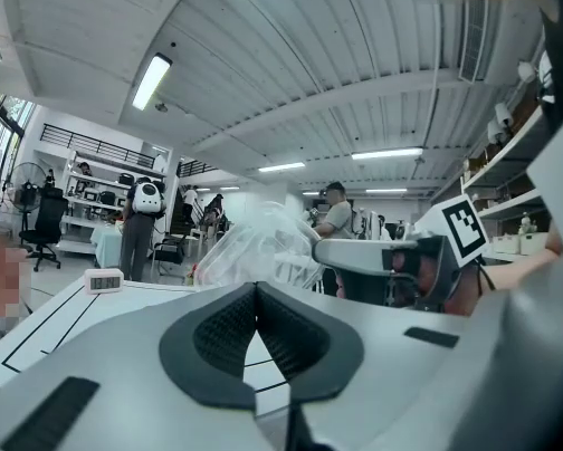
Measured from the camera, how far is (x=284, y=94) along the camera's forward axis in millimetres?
1916

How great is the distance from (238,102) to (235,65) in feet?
2.274

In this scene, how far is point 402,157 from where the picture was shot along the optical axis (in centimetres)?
318.7

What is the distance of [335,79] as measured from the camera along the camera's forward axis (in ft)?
5.231

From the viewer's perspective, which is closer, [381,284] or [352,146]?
[381,284]

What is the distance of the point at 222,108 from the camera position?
222.3 cm

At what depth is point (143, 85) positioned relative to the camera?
112.3 cm

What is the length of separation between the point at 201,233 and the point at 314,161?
319.2cm

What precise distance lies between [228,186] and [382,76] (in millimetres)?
4641

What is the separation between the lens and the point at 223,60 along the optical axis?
1311 millimetres

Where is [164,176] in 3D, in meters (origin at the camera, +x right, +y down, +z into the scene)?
(-2.511, -1.019, 3.009)

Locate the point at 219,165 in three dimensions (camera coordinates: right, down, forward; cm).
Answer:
(-166.6, -161.9, 416.9)

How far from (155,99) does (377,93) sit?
3.230 m

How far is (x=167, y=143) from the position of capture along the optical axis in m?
3.025

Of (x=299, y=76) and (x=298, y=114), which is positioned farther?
(x=298, y=114)

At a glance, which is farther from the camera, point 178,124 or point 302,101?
point 178,124

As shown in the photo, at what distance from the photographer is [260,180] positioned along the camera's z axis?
14.872ft

